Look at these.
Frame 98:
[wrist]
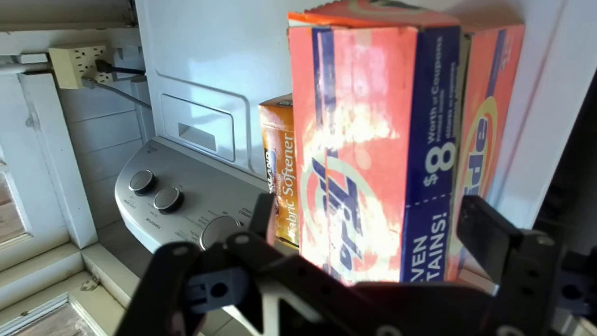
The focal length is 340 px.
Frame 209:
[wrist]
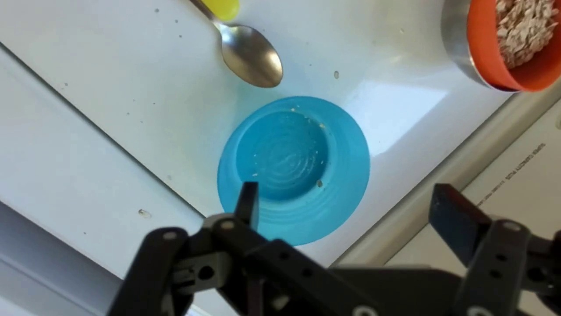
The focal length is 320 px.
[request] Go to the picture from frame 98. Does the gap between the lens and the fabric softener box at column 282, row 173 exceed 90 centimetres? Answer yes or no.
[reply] No.
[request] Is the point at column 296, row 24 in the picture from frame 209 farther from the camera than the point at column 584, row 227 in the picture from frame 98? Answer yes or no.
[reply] No.
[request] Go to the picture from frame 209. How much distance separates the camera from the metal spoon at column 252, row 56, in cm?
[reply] 23.5
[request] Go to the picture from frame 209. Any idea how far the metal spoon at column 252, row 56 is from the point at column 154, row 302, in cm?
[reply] 19.1
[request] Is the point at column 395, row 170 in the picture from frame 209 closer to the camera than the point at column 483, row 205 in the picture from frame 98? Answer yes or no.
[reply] No.
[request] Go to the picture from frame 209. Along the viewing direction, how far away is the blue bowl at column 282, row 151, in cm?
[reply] 27.8
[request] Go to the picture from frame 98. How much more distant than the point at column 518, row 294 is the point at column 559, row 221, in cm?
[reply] 93.0
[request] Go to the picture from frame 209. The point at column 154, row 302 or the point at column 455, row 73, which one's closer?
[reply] point at column 154, row 302
